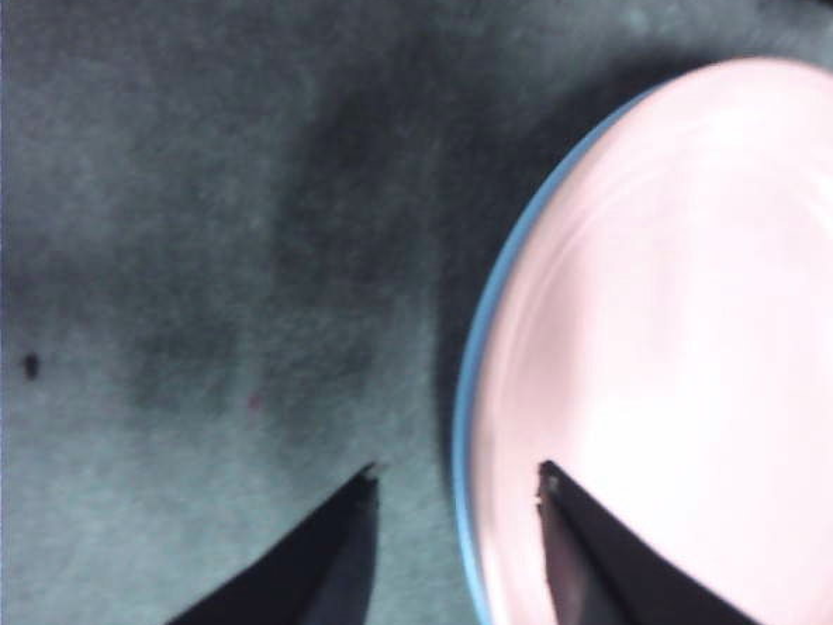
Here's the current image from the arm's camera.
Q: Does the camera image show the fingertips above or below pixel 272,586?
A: In the camera image, the fingertips are above pixel 272,586.
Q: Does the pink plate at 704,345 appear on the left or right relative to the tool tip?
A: Right, no doubt.
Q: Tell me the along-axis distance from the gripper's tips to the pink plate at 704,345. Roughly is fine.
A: 0.07 m from the fingertips.
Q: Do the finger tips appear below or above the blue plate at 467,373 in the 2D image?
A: In the 2D image, the finger tips are below the blue plate at 467,373.
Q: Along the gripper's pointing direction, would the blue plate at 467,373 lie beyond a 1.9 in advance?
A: nope
